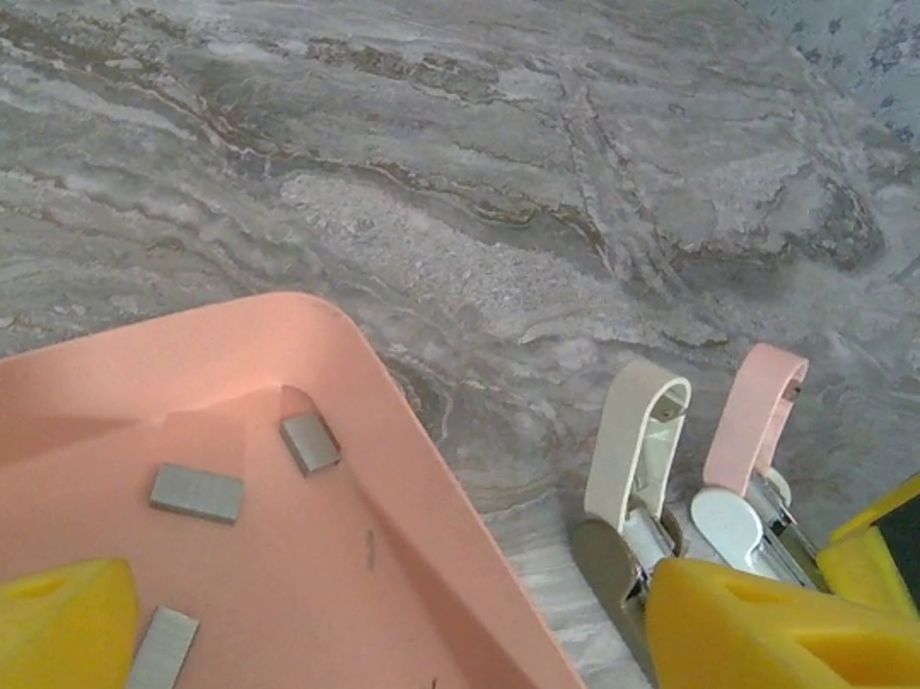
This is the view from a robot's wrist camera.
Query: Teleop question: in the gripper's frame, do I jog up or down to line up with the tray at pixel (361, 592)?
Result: down
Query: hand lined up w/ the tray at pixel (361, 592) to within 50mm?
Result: No.
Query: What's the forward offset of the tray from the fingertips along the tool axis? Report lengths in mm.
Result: 83
